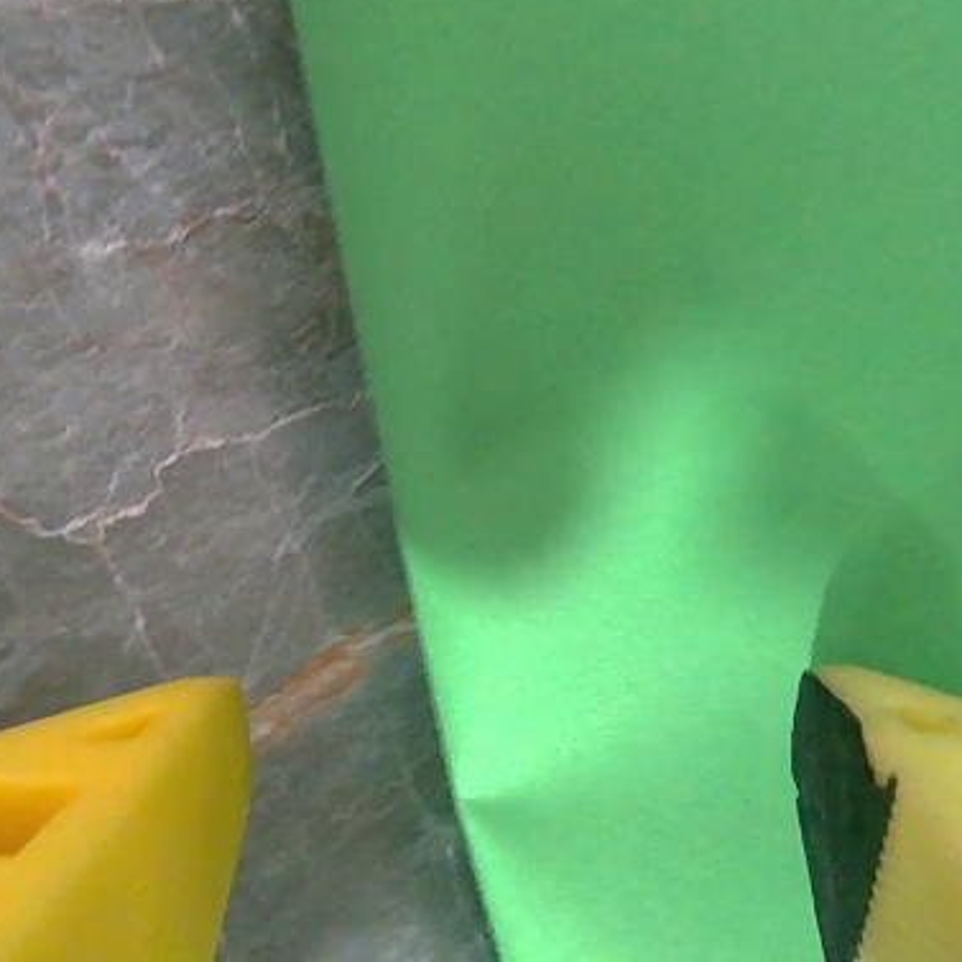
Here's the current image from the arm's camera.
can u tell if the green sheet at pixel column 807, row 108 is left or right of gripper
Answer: right
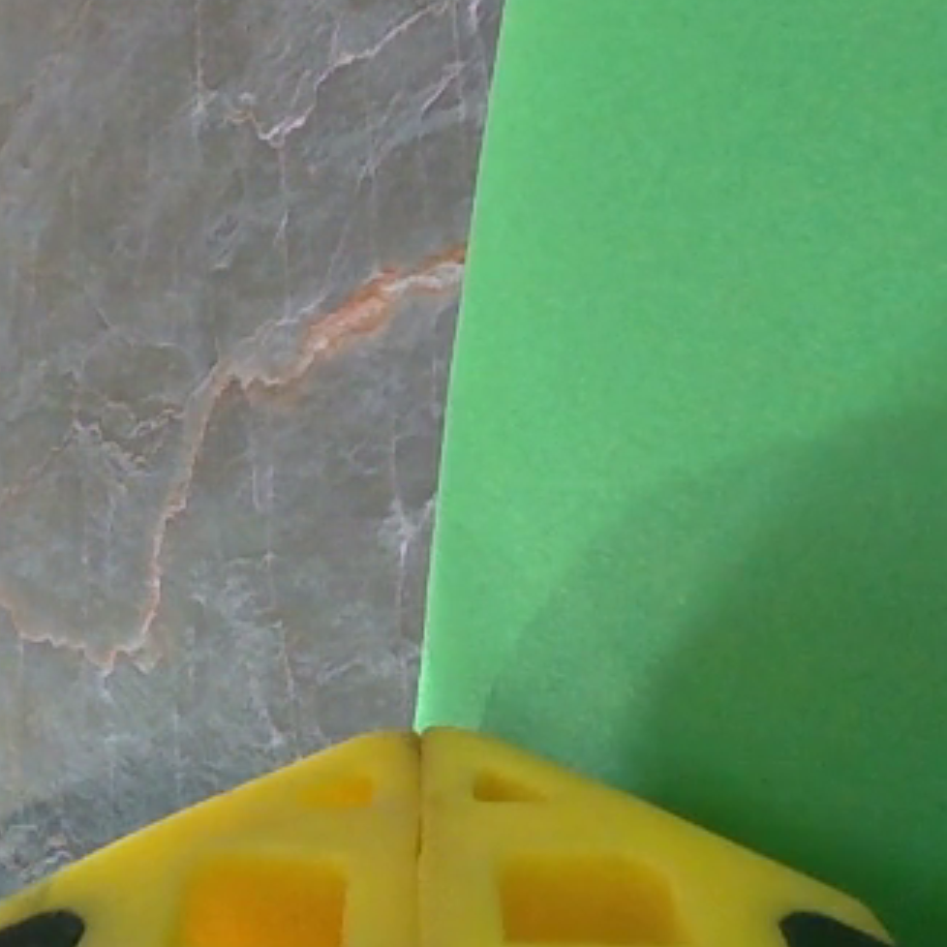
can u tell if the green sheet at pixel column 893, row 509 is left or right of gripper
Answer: right
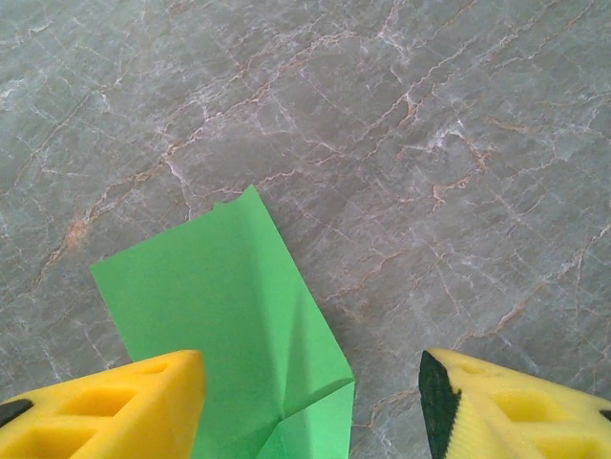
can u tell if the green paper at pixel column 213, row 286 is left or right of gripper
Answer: left
